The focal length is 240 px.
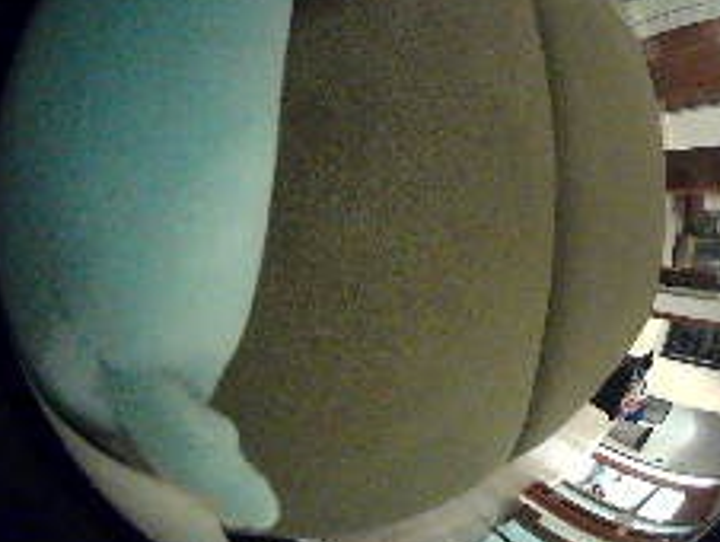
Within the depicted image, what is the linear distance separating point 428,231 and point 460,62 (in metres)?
0.086

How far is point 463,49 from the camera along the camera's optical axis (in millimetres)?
76

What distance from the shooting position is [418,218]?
9.3cm

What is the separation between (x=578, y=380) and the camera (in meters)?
0.190

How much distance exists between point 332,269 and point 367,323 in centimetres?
2.7

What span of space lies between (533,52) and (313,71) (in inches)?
5.95

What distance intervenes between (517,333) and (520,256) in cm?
5.0

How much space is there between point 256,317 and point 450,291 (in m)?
0.080

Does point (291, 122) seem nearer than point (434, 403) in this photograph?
Yes

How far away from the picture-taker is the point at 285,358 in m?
0.094

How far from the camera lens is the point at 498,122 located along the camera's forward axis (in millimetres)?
91

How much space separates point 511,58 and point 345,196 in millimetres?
131

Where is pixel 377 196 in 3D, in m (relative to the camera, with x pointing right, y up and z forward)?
(0.006, 0.028, 0.087)

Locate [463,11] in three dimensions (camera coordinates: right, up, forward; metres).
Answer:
(0.048, 0.137, 0.069)

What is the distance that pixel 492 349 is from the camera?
125mm

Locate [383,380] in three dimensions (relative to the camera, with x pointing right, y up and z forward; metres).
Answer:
(0.009, -0.050, 0.109)

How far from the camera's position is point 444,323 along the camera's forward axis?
0.110 metres

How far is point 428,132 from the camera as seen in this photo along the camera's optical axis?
0.084 m

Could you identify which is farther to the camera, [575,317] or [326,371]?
[575,317]

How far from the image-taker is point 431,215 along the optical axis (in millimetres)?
94

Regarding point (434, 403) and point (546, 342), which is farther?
point (546, 342)
